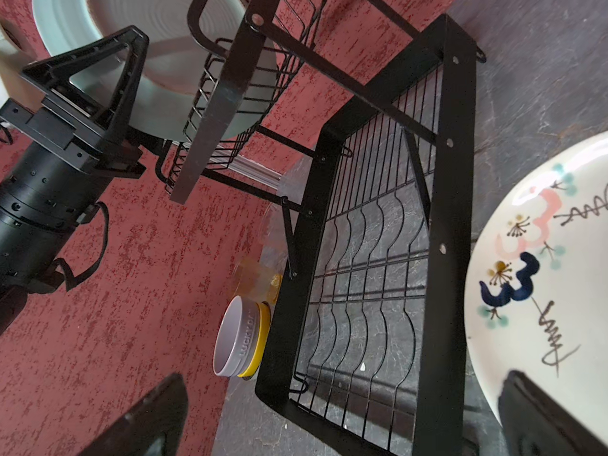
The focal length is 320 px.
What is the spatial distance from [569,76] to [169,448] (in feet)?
1.148

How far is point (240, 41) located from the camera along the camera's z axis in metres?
0.205

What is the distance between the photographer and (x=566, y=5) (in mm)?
265

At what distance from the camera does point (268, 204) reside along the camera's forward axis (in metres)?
1.013

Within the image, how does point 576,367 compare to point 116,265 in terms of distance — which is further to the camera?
point 116,265

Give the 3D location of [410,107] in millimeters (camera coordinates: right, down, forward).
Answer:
(144, -151, 409)

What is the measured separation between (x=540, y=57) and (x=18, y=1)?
0.892m

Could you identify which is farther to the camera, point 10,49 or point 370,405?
point 370,405

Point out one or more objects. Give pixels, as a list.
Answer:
- yellow bowl [263, 333]
- lilac bowl [233, 337]

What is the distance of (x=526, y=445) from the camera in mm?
77

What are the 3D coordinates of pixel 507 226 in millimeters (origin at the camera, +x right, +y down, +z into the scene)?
(158, -1, 232)

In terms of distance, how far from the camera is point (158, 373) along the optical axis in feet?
2.567

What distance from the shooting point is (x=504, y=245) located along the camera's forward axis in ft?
0.762

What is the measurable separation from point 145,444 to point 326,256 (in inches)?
16.43

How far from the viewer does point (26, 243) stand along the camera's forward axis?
26.5 centimetres

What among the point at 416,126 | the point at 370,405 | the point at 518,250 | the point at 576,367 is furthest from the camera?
the point at 370,405

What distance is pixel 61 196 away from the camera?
264mm

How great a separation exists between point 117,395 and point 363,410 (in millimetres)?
613
